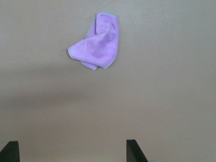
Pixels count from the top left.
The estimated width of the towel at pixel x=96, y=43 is 121 mm.
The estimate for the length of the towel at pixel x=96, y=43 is 182 mm.
